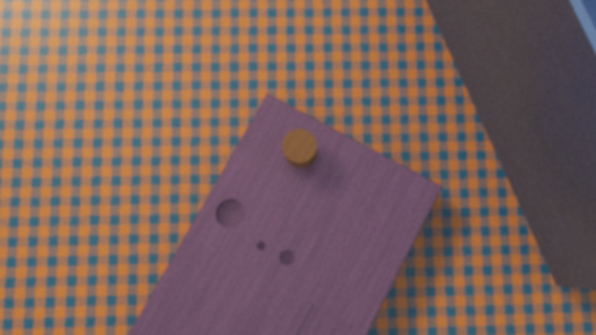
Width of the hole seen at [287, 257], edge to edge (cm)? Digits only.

0.8

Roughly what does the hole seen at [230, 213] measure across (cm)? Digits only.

1.6

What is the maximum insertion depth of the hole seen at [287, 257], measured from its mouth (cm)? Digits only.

0.6

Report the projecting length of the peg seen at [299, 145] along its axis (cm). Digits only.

2.1

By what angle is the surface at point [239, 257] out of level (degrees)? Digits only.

0

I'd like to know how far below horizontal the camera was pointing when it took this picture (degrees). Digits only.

82

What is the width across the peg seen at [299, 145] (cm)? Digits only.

1.9

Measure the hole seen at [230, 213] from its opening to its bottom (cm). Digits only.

0.6

